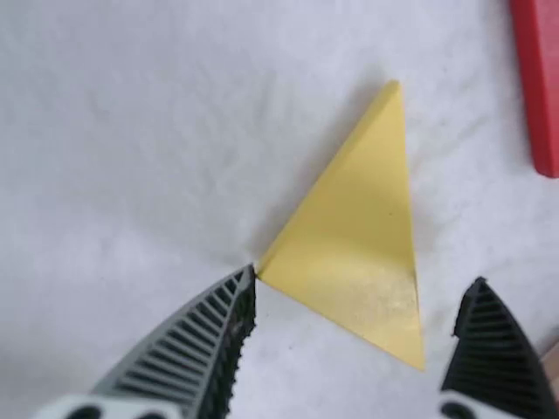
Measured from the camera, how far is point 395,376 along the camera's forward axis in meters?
0.14

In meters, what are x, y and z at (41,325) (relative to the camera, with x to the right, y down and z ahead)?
(-0.080, 0.038, 0.133)

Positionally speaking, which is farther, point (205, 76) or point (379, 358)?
point (379, 358)

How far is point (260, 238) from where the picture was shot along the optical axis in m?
0.13

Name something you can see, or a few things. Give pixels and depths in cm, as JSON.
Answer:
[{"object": "flat yellow triangle", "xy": [366, 202], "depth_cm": 11.6}]

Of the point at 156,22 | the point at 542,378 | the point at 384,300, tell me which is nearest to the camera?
the point at 542,378

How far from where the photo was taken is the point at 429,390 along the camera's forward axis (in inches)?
5.83

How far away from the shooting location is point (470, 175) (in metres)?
0.12

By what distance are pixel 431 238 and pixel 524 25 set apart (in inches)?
2.56

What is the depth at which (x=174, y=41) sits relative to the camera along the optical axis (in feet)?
0.35

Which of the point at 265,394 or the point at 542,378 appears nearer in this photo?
the point at 542,378

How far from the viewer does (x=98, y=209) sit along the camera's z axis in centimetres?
12.2

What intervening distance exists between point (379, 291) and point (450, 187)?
0.130ft

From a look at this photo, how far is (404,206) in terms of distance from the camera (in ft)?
0.39

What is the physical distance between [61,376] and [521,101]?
0.17 m

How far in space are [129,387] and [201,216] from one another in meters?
0.06

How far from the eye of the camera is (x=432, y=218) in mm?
127

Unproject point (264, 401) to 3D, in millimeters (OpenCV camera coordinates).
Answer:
(-6, 69, 146)
